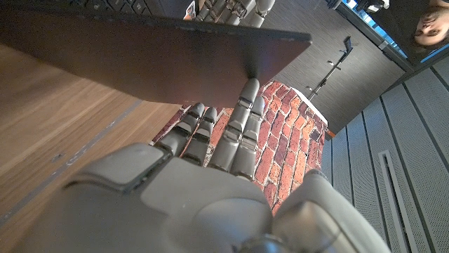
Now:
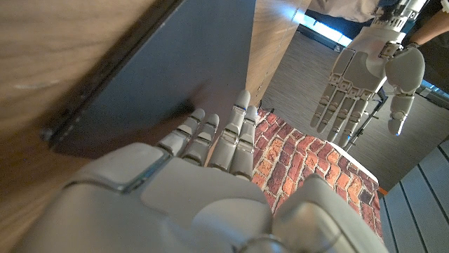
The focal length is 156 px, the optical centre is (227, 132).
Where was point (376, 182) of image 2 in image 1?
[326, 124]
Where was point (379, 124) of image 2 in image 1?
[340, 74]
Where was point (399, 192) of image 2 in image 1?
[343, 134]
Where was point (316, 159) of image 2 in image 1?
[279, 104]
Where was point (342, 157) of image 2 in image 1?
[302, 103]
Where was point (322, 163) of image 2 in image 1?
[284, 107]
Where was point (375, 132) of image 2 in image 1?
[335, 82]
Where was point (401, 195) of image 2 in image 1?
[344, 137]
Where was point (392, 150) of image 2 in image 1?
[345, 99]
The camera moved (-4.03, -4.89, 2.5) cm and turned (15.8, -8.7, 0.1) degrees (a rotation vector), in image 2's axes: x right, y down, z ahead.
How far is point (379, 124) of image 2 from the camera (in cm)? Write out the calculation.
In image 1: (340, 74)
Lens distortion: small, but non-square pixels can throw off triangulation
Depth by eye ~ 163.7 cm
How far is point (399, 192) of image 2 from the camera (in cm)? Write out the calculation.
In image 1: (343, 134)
Lens distortion: small, but non-square pixels can throw off triangulation
Depth by eye ~ 159.7 cm
